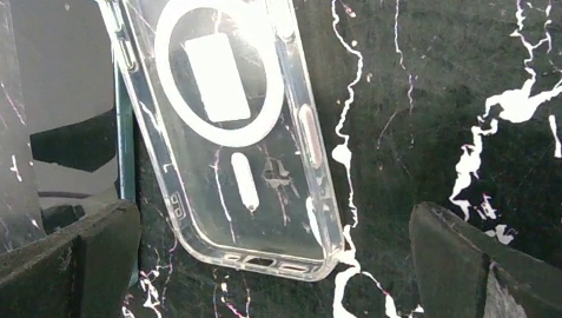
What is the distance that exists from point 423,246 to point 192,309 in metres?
0.14

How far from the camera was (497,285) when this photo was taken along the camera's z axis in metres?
0.09

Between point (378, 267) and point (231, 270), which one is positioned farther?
point (231, 270)

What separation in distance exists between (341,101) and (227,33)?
47mm

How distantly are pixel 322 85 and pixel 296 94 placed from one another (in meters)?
0.01

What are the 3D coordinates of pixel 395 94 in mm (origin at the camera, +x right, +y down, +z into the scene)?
(34, -19, 148)

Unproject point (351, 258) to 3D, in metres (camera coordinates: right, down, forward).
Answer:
(0.025, 0.035, 0.179)

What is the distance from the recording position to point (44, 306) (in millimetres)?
95

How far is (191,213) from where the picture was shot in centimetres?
22.0

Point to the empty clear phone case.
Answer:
(211, 77)

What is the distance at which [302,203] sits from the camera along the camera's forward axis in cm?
18.2

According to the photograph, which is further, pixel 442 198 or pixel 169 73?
pixel 169 73

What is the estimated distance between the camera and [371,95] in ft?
0.50

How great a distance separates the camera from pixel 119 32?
205 mm

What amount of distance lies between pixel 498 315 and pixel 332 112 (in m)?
0.09

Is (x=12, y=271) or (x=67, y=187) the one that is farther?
(x=67, y=187)

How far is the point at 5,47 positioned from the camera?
0.26 meters

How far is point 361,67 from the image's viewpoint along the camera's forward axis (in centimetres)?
15.1
